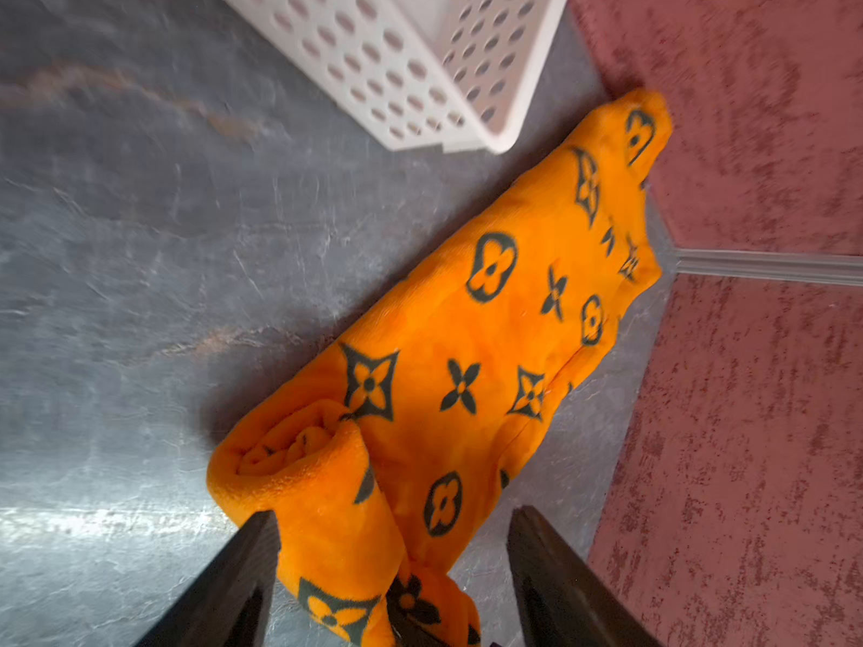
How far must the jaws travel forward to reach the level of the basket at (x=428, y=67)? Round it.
Approx. 0.12 m

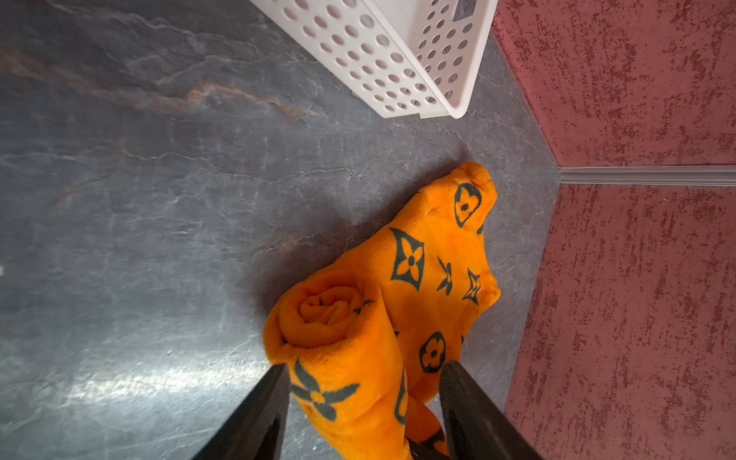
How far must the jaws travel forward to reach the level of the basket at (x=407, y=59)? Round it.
Approx. 0.14 m

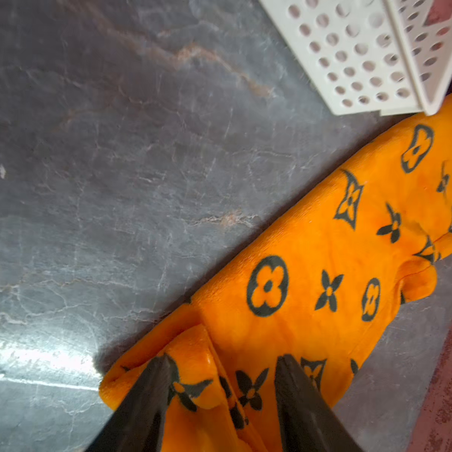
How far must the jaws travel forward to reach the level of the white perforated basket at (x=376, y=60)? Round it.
Approx. 0.15 m

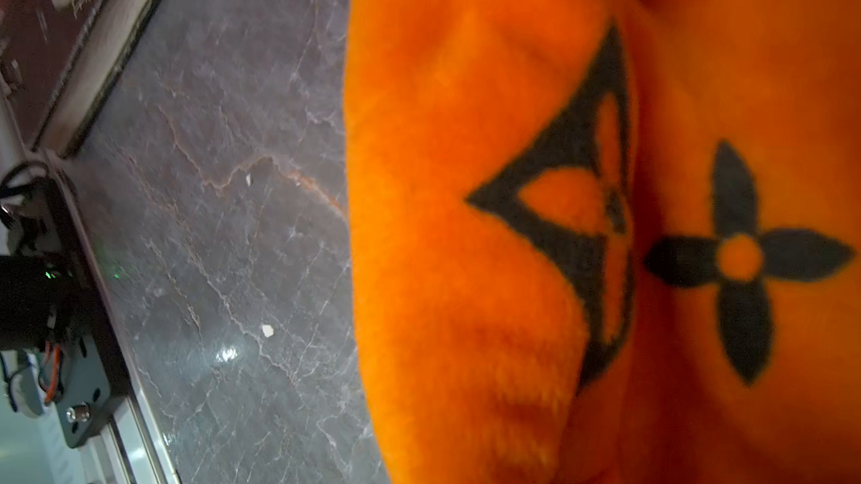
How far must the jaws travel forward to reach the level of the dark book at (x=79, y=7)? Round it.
Approx. 0.24 m

